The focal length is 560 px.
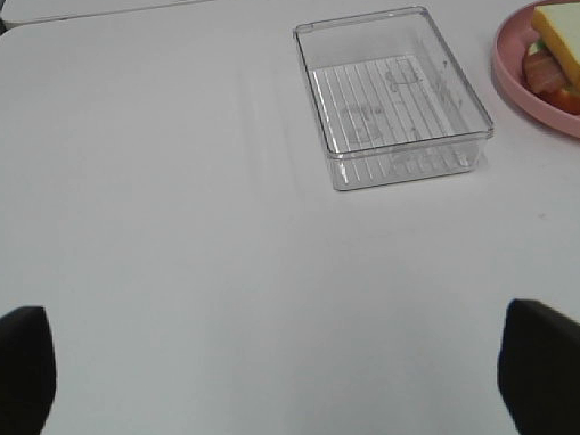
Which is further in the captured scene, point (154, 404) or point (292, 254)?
point (292, 254)

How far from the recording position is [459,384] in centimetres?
36.5

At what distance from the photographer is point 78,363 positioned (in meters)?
0.389

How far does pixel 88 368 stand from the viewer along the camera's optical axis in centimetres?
38.6

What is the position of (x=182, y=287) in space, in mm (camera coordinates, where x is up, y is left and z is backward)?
(-53, 81, -423)

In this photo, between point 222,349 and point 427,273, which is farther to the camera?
point 427,273

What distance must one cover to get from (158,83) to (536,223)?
0.384 m

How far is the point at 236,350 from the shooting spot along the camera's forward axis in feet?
1.275

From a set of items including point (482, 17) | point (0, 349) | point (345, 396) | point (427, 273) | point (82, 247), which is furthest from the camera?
point (482, 17)

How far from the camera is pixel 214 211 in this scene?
0.469 m

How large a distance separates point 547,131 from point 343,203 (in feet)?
0.651

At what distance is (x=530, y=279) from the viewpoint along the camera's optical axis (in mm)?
412

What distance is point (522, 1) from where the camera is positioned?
63.7 cm

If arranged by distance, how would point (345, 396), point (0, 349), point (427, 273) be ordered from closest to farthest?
point (0, 349), point (345, 396), point (427, 273)

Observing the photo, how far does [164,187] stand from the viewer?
19.25 inches

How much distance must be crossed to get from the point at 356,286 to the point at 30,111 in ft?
1.255

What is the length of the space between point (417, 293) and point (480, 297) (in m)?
0.043

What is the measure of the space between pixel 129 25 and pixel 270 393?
0.481 m

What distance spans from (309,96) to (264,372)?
0.289 metres

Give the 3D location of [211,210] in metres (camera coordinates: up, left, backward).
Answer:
(0.006, 0.066, -0.470)

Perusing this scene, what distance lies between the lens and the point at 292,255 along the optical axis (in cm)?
43.7

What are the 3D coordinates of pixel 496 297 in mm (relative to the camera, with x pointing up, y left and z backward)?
(-56, -145, -404)
